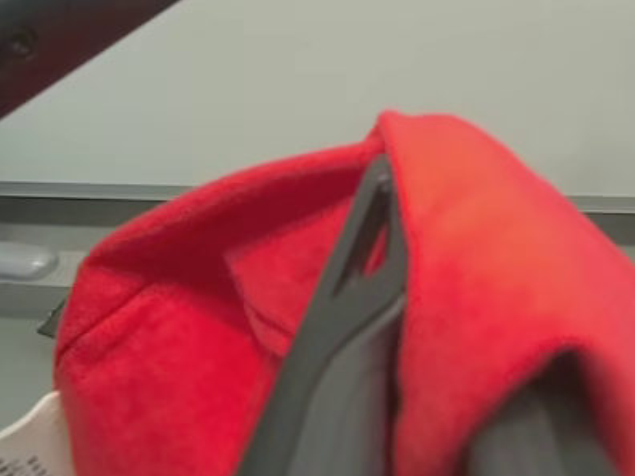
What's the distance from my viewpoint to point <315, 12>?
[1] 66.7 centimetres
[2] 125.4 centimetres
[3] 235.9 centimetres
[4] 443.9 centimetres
1
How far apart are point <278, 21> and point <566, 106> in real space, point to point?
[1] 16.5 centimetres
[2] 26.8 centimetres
2
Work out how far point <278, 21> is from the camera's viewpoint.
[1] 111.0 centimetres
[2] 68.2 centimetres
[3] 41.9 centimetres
2
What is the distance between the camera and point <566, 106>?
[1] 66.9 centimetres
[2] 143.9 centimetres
1
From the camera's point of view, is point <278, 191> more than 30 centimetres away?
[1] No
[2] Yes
1
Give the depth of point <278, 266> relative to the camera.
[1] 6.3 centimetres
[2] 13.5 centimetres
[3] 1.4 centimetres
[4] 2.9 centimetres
2
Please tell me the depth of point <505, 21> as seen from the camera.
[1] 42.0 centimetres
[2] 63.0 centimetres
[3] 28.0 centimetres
2
